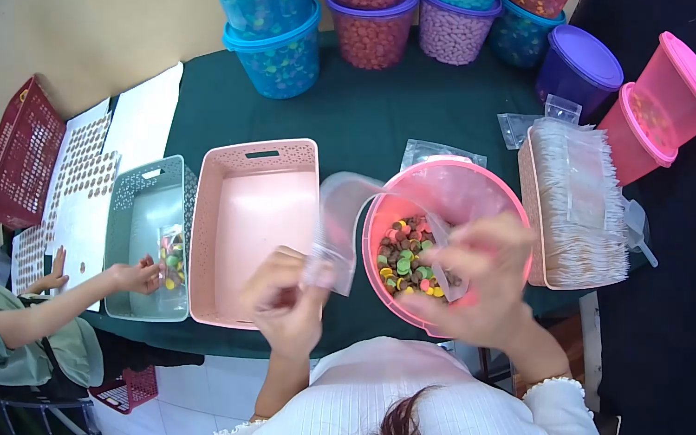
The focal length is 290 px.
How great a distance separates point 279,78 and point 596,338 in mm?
1221

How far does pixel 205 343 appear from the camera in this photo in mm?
468

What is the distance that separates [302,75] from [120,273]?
1.804ft

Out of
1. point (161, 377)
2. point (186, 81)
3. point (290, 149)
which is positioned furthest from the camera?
point (161, 377)

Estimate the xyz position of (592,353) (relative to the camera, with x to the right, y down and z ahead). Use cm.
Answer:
(82.4, 51.0, 62.7)

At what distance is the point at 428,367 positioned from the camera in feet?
0.917

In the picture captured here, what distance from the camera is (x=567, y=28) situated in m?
0.395

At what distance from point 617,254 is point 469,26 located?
22.40 inches

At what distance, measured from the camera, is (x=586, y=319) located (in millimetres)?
674

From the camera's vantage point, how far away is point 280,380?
23.8cm

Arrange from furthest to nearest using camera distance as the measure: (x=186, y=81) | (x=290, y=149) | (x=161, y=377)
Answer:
(x=161, y=377) → (x=186, y=81) → (x=290, y=149)

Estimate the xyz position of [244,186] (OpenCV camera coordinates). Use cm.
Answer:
(-21.0, -5.8, 54.8)

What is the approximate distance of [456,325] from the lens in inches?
7.03

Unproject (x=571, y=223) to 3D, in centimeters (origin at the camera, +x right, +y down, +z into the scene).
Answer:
(36.9, 2.2, 36.8)

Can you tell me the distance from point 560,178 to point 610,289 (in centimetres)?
59.1

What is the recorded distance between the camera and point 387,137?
56.2cm

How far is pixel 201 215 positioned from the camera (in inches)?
18.63

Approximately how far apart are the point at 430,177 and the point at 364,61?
32.3cm

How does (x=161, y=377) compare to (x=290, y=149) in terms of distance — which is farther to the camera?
(x=161, y=377)

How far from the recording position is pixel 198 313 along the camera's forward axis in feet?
1.347

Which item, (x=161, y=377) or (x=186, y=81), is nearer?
(x=186, y=81)

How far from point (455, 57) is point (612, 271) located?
597mm
